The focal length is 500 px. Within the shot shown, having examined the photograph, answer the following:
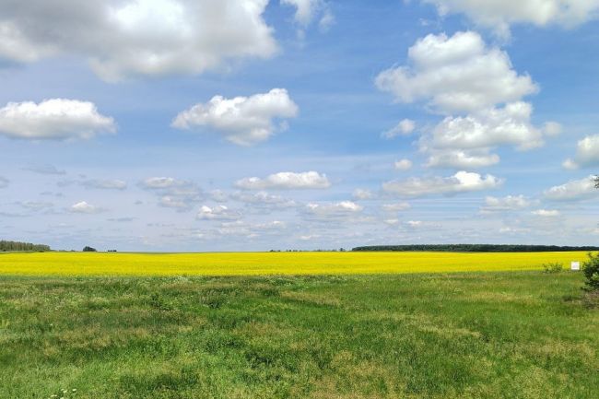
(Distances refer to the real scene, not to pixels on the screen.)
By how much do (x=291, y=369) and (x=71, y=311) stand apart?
1260 cm

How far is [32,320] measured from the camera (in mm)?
18703

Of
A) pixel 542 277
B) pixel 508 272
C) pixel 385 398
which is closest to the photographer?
pixel 385 398

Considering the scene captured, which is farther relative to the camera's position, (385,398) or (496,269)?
(496,269)

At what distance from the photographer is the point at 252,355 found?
13562 millimetres

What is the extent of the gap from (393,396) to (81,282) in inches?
1116

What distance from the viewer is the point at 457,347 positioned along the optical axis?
1456 cm

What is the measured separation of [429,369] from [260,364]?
4267 millimetres

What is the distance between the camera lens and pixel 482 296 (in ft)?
83.9

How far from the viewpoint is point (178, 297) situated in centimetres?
2527

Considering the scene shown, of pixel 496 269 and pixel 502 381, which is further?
pixel 496 269

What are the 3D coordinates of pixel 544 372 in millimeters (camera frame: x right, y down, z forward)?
(6054, 4286, 12391)

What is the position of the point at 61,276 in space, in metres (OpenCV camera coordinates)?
(-19.74, 6.41, 41.50)

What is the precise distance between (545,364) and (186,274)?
38.4m

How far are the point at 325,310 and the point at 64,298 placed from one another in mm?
13622

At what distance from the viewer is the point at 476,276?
127 feet

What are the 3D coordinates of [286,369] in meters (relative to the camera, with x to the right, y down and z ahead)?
(-0.33, 4.22, 12.48)

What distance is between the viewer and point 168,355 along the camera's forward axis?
44.4ft

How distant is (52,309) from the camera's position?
2136 cm

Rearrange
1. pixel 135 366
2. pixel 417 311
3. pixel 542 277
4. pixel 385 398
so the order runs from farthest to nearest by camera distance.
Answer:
pixel 542 277, pixel 417 311, pixel 135 366, pixel 385 398

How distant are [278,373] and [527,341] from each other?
846 cm

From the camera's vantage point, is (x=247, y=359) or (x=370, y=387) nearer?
(x=370, y=387)

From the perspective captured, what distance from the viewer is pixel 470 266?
58531mm
